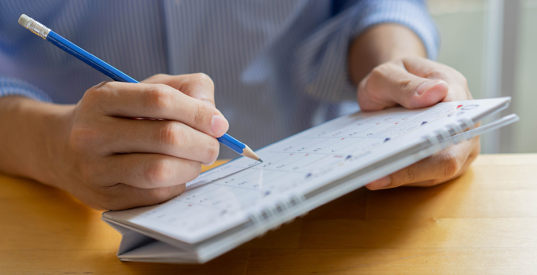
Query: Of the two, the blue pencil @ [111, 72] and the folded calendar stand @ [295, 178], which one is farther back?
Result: The blue pencil.
